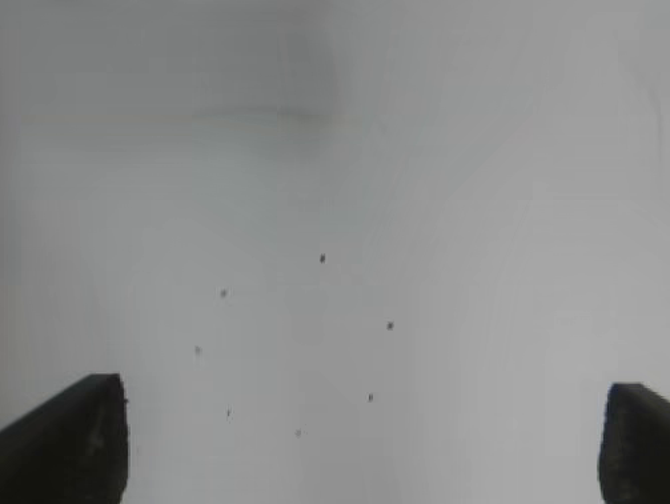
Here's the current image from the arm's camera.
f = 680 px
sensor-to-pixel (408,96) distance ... 297 mm
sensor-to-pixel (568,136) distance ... 294 mm
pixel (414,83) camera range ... 296 mm
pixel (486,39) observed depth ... 292 mm
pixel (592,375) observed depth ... 308 mm
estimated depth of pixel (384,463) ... 321 mm
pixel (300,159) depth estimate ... 304 mm
